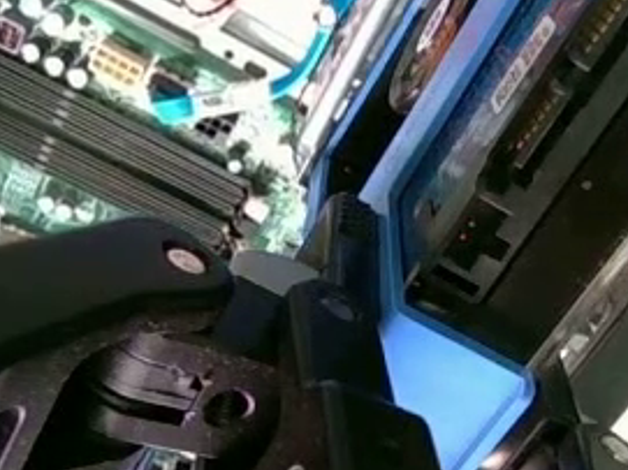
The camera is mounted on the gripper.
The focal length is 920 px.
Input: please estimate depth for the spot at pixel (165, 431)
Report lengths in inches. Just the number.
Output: 4.2
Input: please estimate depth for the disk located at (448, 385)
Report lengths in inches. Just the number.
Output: 5.4
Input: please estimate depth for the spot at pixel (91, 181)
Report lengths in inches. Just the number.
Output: 15.0
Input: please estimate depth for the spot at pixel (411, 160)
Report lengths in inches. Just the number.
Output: 6.5
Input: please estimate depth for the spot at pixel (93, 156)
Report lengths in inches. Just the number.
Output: 14.8
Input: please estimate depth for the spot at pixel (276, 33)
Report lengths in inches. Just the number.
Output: 14.4
